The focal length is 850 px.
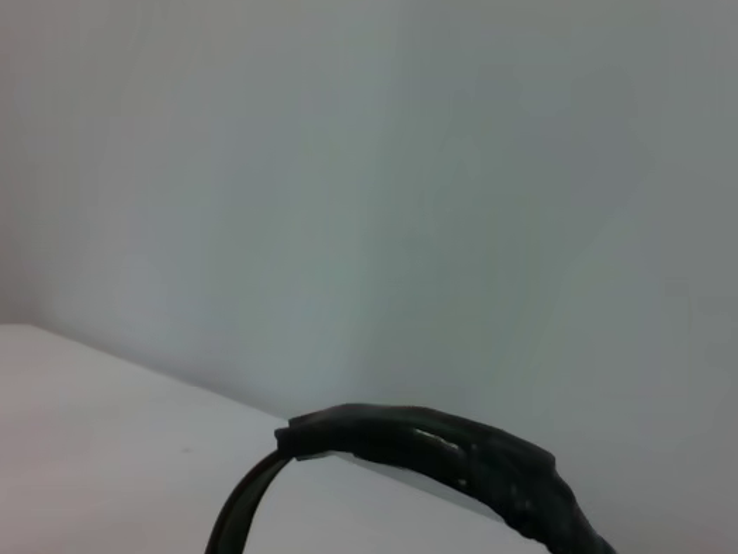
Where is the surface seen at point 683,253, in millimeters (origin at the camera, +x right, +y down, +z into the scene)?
(177, -13, 476)

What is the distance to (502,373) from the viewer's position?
0.554 metres

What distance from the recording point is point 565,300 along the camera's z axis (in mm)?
522

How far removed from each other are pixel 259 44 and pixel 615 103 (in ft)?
0.953

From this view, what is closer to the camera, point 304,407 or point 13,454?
point 13,454

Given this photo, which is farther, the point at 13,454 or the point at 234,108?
the point at 234,108

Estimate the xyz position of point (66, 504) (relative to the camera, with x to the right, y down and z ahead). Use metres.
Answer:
(-0.171, 0.129, 0.494)

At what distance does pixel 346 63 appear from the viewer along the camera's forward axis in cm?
60.8

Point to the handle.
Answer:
(475,466)

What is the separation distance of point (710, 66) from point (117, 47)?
0.513 m

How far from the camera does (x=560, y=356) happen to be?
0.528 metres

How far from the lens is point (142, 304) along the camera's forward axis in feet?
2.555

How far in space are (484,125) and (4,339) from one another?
540 millimetres

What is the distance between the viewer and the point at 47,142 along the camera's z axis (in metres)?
0.840

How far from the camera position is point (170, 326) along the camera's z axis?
0.758 meters

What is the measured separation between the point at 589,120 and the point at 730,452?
205 millimetres

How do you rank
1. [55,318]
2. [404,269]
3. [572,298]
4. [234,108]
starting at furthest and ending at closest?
[55,318] > [234,108] > [404,269] > [572,298]

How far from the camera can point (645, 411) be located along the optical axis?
49.8 centimetres
